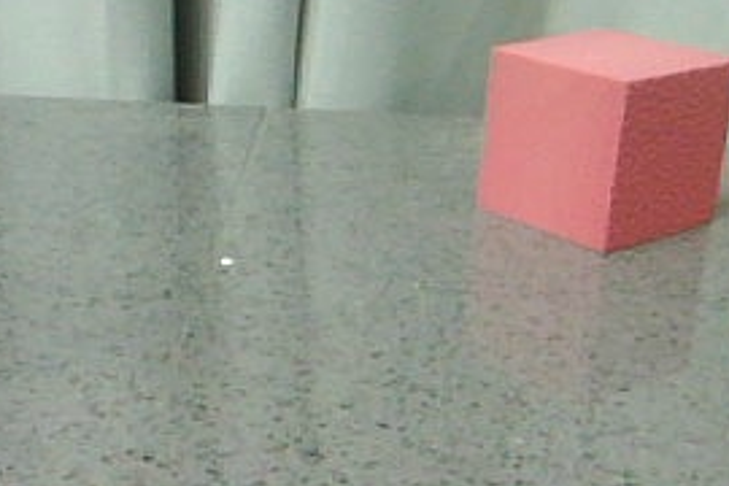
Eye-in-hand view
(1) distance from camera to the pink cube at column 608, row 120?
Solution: Somewhere near 0.440 m.
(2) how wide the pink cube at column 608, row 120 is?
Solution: roughly 0.082 m
